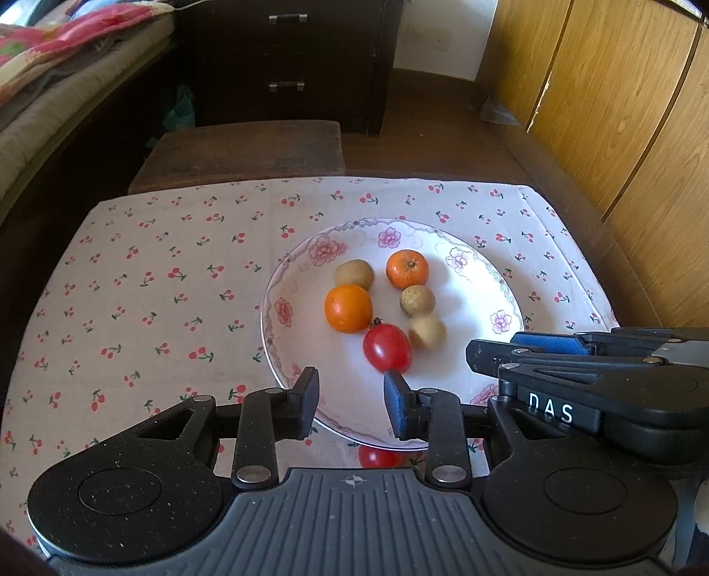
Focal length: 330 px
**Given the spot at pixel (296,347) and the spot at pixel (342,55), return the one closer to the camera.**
The spot at pixel (296,347)

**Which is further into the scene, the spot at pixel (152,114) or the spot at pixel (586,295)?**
The spot at pixel (152,114)

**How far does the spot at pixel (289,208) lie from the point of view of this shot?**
Roughly 328 mm

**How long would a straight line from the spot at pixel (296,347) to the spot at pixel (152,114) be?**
Roughly 655 mm

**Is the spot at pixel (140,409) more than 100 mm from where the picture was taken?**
Yep

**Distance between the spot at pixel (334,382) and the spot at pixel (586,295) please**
Roughly 271 mm

